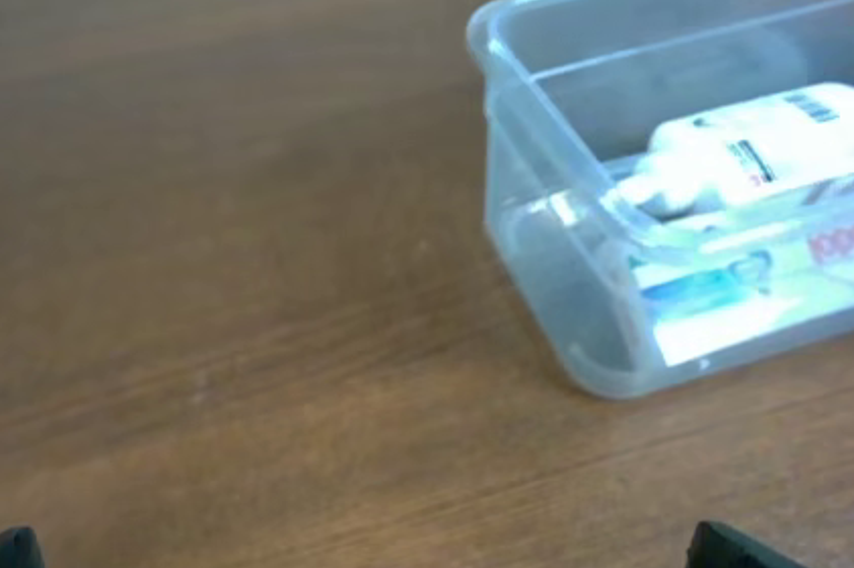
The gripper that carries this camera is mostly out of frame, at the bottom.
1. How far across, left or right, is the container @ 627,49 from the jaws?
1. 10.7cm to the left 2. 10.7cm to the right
2. 10.7cm to the right
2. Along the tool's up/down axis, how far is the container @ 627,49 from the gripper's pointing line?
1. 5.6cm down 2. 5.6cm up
2. 5.6cm up
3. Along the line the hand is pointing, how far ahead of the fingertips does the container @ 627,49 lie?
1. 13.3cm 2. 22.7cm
2. 22.7cm
